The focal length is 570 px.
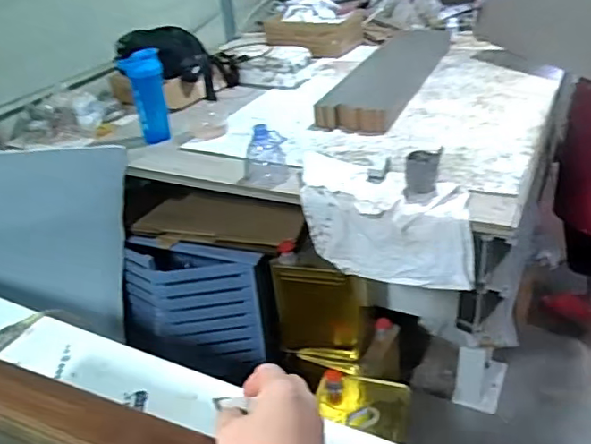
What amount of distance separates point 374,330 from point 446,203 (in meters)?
0.618

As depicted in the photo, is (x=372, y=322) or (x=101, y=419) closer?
(x=101, y=419)

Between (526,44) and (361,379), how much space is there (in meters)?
1.158

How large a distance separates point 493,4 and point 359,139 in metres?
0.824

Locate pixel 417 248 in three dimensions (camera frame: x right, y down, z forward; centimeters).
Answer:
(23.8, 5.2, 111.7)

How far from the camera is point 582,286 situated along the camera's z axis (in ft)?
6.747

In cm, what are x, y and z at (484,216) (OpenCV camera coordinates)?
(34.6, -1.1, 104.4)

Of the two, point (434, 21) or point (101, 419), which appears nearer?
point (101, 419)

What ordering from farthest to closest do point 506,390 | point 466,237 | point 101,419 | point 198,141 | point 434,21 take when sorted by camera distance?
point 434,21
point 506,390
point 198,141
point 466,237
point 101,419

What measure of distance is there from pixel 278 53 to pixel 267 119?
0.342m

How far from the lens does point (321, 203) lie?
116.8 cm

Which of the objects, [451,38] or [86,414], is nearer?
[86,414]

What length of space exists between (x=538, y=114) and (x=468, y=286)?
59.3cm

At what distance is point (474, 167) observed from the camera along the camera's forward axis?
1217 millimetres

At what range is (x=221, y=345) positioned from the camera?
160.0 cm

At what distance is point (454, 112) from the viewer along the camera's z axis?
4.913 ft

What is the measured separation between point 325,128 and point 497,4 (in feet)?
2.704

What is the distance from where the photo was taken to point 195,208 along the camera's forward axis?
60.57 inches

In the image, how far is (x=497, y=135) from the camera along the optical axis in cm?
135.1

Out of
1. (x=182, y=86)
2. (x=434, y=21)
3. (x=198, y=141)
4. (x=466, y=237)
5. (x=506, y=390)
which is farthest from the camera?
(x=434, y=21)

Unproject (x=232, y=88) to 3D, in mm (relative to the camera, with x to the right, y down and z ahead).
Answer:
(-204, -435, 1855)

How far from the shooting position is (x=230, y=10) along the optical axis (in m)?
2.388

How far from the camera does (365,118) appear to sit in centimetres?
143.0
